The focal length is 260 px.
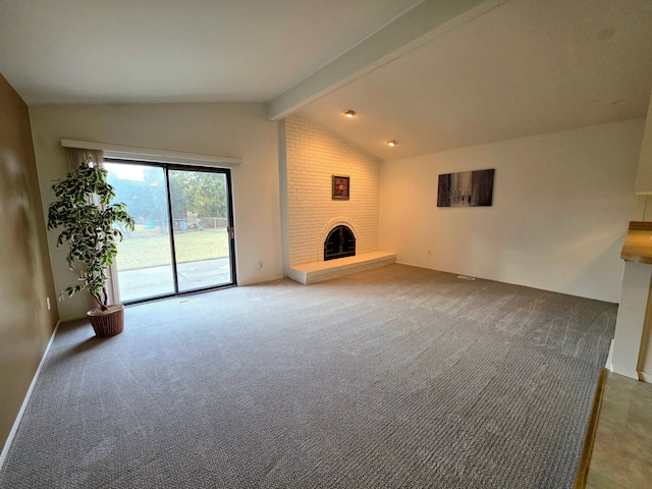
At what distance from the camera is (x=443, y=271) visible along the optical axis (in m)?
5.24

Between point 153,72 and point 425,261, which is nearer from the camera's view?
point 153,72

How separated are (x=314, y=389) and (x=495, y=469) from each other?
1.10 metres

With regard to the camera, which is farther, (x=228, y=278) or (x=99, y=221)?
(x=228, y=278)

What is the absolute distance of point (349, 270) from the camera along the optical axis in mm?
5148

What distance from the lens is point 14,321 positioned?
5.98 ft

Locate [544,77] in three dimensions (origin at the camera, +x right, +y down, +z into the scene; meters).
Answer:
(2.30, -1.75, 2.77)

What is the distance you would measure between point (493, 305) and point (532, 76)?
2654mm

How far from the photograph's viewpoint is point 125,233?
3.42 metres

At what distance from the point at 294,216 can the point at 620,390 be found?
4.23 m

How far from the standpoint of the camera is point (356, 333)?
2719 mm

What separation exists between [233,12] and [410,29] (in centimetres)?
151

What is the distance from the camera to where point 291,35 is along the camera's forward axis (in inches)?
94.7

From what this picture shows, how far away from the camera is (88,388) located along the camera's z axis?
1934 millimetres

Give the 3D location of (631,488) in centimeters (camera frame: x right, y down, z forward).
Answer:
(126, 101, 109)

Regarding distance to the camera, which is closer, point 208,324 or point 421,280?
point 208,324

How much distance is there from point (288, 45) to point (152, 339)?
3.22m

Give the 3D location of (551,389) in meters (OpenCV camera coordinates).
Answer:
(1.60, 1.03, 1.87)

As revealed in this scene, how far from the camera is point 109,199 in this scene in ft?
8.84

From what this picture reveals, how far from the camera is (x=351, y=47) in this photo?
9.41ft

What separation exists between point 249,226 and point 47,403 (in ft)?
9.94

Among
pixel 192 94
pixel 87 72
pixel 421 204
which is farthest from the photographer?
pixel 421 204

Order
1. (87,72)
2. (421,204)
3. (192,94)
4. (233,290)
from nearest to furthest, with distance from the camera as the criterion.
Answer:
1. (87,72)
2. (192,94)
3. (233,290)
4. (421,204)
